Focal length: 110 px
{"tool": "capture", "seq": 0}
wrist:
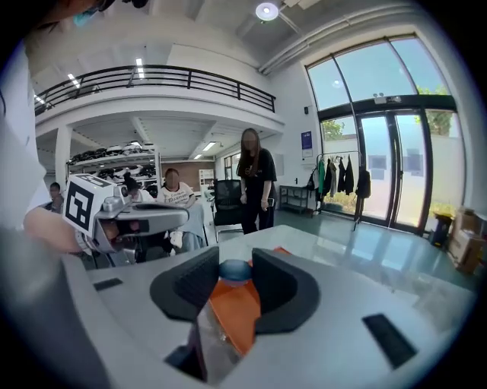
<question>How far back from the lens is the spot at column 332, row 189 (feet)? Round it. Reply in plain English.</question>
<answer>Estimated at 7 feet.</answer>
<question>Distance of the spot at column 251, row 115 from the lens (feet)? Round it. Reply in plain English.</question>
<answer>The spot at column 251, row 115 sits about 8 feet away.</answer>
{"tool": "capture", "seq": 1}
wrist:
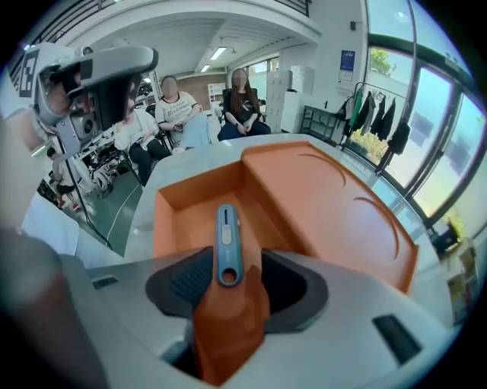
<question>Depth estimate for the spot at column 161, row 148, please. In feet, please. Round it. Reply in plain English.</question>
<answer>The spot at column 161, row 148 sits about 4 feet away.</answer>
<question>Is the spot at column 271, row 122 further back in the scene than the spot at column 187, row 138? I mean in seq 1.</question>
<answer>Yes</answer>
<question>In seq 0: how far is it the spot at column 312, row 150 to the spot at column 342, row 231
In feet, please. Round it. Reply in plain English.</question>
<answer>Around 6 feet, point to point.</answer>
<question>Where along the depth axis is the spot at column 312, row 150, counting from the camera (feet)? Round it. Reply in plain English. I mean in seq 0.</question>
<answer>Somewhere near 8 feet.</answer>
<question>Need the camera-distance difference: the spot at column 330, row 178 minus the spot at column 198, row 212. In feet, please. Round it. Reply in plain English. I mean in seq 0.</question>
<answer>2 feet farther.</answer>
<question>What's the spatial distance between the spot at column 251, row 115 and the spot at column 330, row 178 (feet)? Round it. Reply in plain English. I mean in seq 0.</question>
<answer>8 feet or so.</answer>
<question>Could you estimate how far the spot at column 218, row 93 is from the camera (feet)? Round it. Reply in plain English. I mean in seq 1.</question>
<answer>Around 15 feet.</answer>
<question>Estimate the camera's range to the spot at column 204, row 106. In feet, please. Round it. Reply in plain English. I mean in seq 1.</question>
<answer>The spot at column 204, row 106 sits about 16 feet away.</answer>
